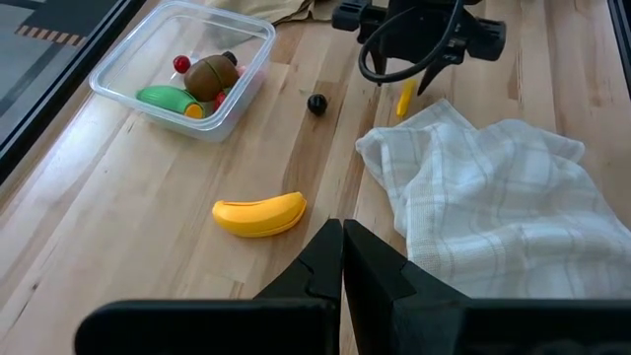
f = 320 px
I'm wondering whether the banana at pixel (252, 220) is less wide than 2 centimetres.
no
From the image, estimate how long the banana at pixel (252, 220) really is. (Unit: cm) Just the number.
8.9
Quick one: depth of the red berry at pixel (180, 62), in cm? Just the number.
42.4
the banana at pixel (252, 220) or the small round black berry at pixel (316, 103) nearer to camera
banana
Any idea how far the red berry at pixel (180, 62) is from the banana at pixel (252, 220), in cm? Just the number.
25.4
